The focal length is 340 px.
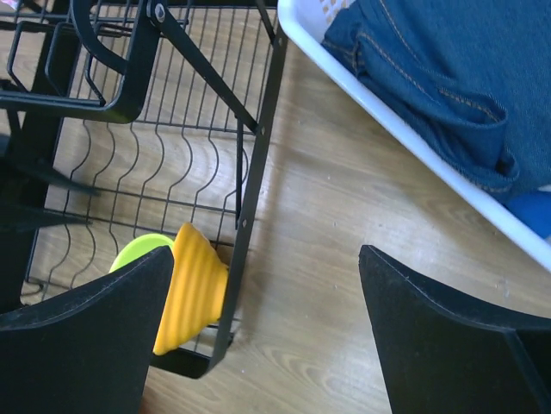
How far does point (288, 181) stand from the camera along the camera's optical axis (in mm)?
387

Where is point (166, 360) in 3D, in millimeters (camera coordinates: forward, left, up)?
(366, 121, -165)

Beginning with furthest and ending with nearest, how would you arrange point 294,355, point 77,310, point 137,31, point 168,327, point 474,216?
point 294,355
point 474,216
point 168,327
point 137,31
point 77,310

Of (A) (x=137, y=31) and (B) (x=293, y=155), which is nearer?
(A) (x=137, y=31)

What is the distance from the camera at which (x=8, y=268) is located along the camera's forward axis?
1.404ft

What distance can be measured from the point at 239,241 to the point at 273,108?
152 millimetres

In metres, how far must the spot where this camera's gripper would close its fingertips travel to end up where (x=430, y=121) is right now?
0.17

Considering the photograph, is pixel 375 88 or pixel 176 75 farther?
pixel 176 75

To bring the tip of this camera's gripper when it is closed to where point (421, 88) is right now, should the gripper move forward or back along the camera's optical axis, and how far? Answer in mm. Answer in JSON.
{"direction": "forward", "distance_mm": 79}

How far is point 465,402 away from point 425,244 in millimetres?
302

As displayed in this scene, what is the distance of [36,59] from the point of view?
1.589ft

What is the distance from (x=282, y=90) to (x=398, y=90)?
0.630ft

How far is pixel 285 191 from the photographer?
38.6 cm

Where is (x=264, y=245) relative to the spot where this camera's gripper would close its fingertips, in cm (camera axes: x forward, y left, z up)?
(23.7, 0.9, -2.2)

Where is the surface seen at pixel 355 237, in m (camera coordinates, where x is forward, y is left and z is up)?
(0.365, -0.084, -0.031)

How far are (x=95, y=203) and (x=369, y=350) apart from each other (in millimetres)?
379

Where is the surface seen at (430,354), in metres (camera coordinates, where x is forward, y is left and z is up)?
(0.081, -0.037, -0.035)

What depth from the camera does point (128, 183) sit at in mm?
431

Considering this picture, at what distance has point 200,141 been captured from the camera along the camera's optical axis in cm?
41.5

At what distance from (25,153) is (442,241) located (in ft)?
1.40

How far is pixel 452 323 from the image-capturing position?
0.07 meters

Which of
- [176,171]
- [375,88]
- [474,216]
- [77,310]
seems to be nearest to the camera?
[77,310]

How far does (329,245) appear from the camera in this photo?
14.56 inches

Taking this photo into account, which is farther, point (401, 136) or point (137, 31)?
point (401, 136)

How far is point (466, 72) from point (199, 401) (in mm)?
418

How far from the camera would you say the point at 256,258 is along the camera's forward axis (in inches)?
15.20

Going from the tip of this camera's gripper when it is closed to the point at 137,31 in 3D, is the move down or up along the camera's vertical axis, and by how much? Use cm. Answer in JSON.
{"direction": "up", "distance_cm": 10.4}
